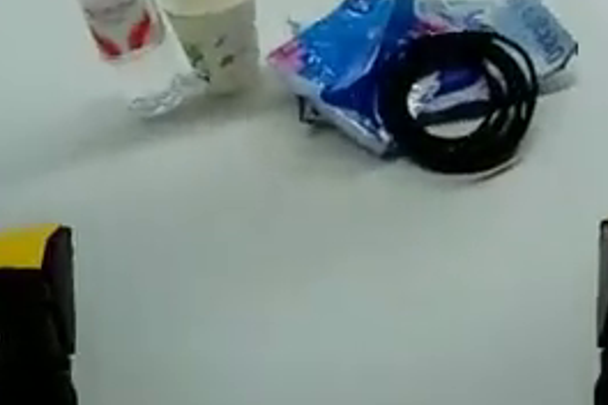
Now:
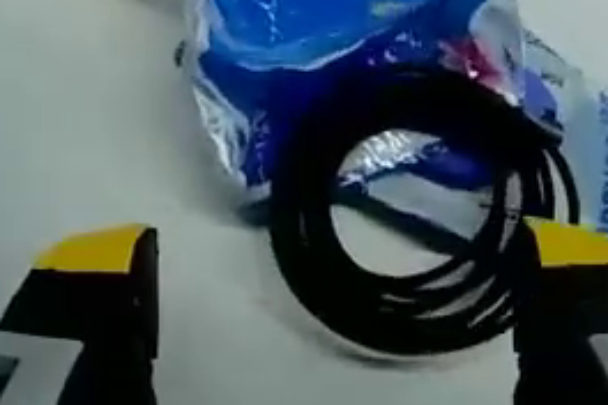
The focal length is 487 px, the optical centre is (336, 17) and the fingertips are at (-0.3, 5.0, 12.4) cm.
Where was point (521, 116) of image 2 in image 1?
[469, 33]
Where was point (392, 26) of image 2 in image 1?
[382, 39]
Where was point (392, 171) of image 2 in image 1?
[432, 98]
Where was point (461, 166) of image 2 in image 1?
[461, 74]
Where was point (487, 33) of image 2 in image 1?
[426, 13]
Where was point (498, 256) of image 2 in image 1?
[507, 97]
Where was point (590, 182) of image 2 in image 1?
[526, 38]
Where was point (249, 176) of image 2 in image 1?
[375, 134]
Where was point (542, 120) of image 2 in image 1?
[482, 29]
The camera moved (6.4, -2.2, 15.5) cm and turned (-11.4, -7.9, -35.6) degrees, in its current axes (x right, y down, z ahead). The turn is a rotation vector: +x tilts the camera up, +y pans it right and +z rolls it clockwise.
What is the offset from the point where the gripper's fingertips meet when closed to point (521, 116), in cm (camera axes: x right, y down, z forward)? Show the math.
In image 1: (469, 33)
Lens distortion: large, but it mostly cancels out here
With the camera's turn undone = (469, 33) rotated by (11.4, 7.9, 35.6) degrees = (533, 39)
Disparity in y = 39 - 116 = -77 px
Pixels from centre = 39 - 17 = 22 px
Depth = (focal length * move down - pixels from centre * move ahead) / disparity = (487 * (-2.2) - 22 * 15.5) / (-77) = (-1071.4 - 341) / (-77) = -1412.4 / (-77) = 18.3 cm
Right of the camera ≈ 7.5 cm
Down from the camera ≈ 4.0 cm
Offset = (right, down, depth) - fingertips = (7.5, 4.0, 18.3) - (-0.3, 5.0, 12.4) = (7.8, -1.0, 5.9) cm
Is that point where the fingertips would close? no
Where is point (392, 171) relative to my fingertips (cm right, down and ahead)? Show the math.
In image 1: (432, 98)
Lens distortion: small
With the camera's turn undone = (432, 98) rotated by (11.4, 7.9, 35.6) degrees = (459, 68)
Disparity in y = 68 - 171 = -103 px
Pixels from centre = 68 - 17 = 51 px
Depth = (focal length * move down - pixels from centre * move ahead) / disparity = (487 * (-2.2) - 51 * 15.5) / (-103) = (-1071.4 - 790.5) / (-103) = -1861.9 / (-103) = 18.1 cm
Right of the camera ≈ 2.2 cm
Down from the camera ≈ 6.0 cm
Offset = (right, down, depth) - fingertips = (2.2, 6.0, 18.1) - (-0.3, 5.0, 12.4) = (2.5, 1.0, 5.7) cm
Is that point where the fingertips would close? no
